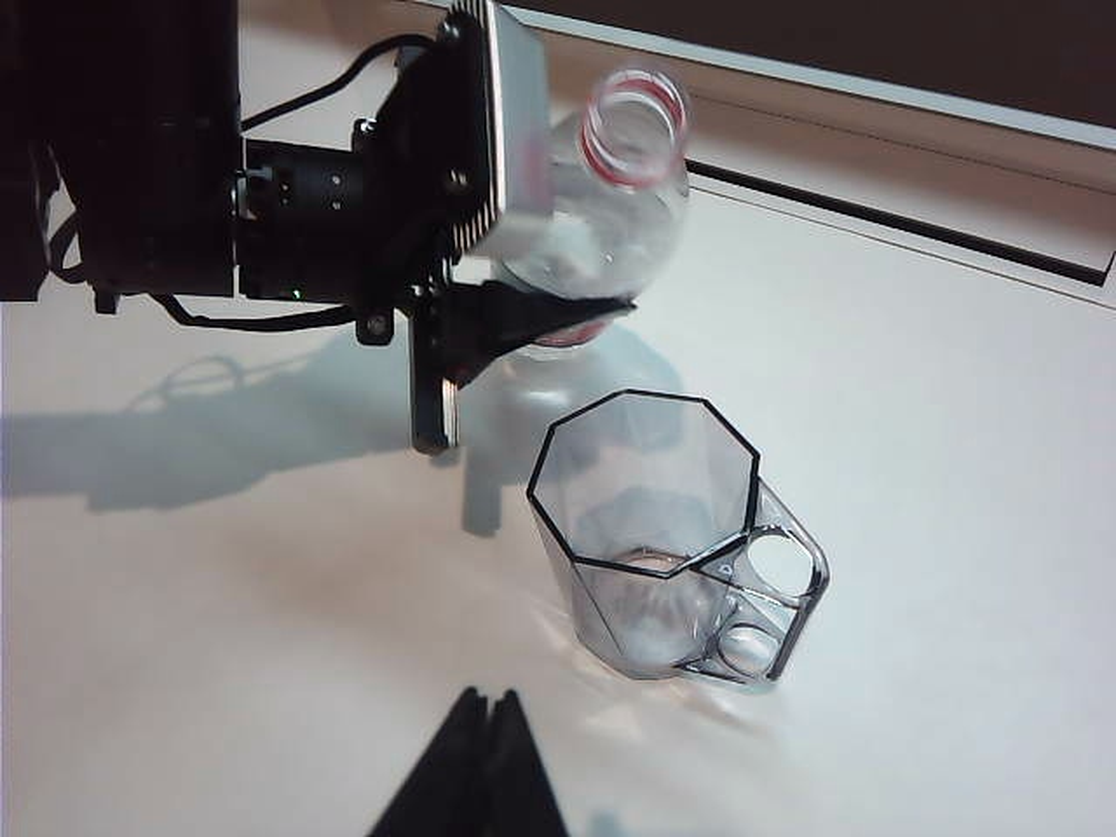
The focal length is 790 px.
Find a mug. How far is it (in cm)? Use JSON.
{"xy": [656, 513], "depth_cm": 34.5}
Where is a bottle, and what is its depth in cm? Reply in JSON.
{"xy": [618, 170], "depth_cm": 25.3}
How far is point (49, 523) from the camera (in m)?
0.42
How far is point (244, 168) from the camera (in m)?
0.28
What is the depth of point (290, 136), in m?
0.66
